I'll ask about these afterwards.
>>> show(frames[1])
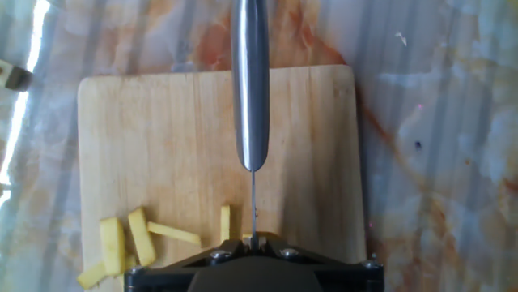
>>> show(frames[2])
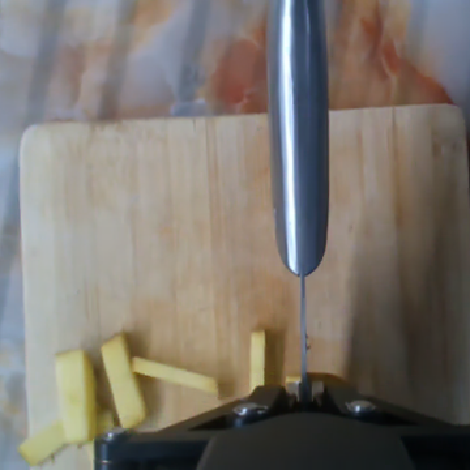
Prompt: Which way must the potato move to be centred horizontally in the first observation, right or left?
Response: right

